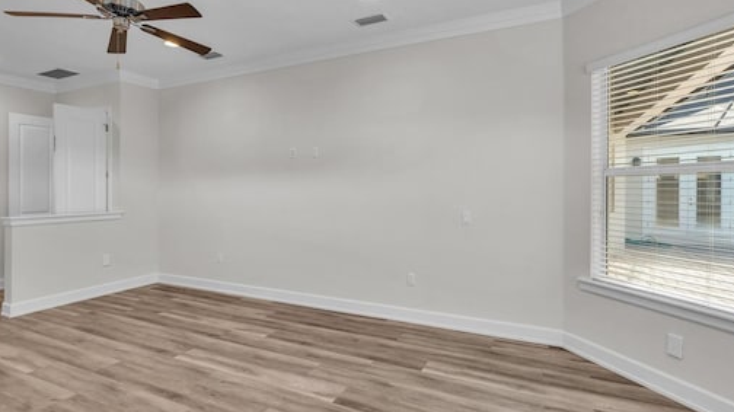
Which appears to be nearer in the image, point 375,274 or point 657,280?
point 657,280

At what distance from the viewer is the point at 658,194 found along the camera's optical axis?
2711mm

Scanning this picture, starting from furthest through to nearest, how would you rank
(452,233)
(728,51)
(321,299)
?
(321,299) > (452,233) > (728,51)

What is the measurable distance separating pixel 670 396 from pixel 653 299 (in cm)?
58

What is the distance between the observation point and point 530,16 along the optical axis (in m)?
3.33

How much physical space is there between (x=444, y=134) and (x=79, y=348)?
11.7 ft

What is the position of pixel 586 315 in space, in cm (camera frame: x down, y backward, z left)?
(82, -317, -166)

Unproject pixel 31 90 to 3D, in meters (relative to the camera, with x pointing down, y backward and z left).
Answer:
(-1.60, -5.51, 4.65)

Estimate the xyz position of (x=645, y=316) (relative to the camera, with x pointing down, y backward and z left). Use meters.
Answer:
(0.72, -2.75, -1.83)

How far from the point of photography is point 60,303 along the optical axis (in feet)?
15.0

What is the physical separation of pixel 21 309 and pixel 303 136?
3427 millimetres

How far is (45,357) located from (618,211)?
4447mm

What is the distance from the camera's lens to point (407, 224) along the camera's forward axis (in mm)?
3967

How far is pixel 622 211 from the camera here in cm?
297

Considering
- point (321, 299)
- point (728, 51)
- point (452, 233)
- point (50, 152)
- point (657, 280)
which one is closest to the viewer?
point (728, 51)

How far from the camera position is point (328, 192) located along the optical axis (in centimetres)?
436

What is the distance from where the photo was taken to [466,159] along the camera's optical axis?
12.0 feet

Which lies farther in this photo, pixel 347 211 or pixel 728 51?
pixel 347 211

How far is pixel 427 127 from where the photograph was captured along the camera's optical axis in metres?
3.82

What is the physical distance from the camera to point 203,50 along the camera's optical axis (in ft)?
9.59

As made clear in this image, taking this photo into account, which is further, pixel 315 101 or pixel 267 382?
pixel 315 101

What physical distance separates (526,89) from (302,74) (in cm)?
235

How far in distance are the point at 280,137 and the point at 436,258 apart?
2.22m
